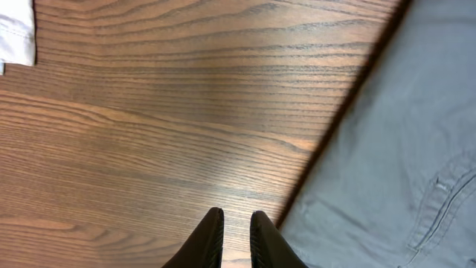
Question: Which way should the end effector shift to line up with the paler beige garment at (17, 18), left or right?
[A] left
[B] right
Answer: A

Question: remaining end effector advance to the paler beige garment at (17, 18)?
[A] 4.6 centimeters
[B] 16.7 centimeters
[C] 8.7 centimeters
Answer: B

